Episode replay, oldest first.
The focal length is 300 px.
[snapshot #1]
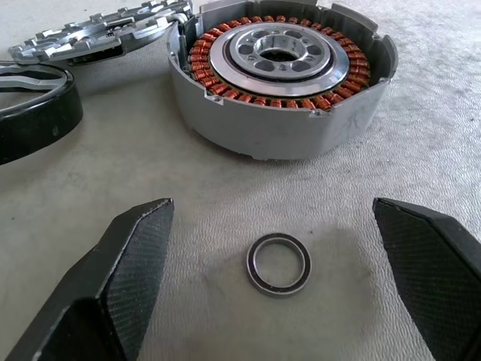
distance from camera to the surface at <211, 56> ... 123 millimeters
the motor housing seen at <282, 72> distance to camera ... 114 millimeters
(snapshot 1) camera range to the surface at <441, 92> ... 149 millimeters
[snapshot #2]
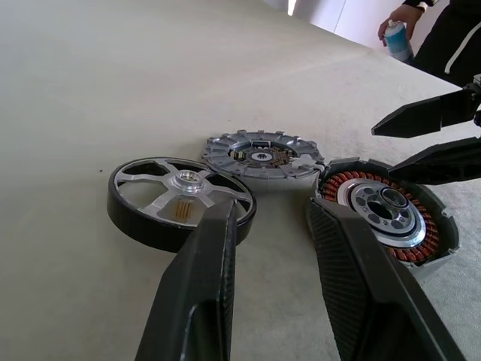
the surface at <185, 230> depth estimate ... 137 millimeters
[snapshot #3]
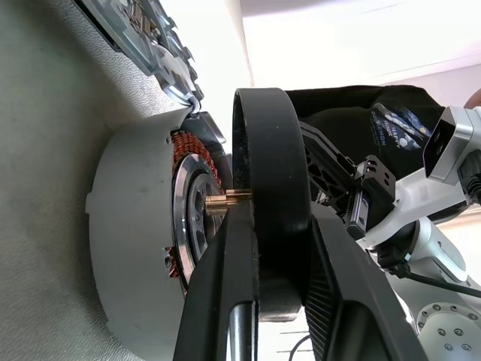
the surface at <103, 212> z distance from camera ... 87 millimeters
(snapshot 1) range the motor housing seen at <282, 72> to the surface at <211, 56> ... 31 millimeters
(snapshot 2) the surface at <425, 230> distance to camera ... 184 millimeters
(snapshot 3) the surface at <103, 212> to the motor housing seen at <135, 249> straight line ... 14 millimeters
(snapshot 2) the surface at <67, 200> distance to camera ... 184 millimeters
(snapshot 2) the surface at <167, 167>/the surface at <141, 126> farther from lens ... the surface at <141, 126>
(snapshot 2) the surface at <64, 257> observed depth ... 156 millimeters
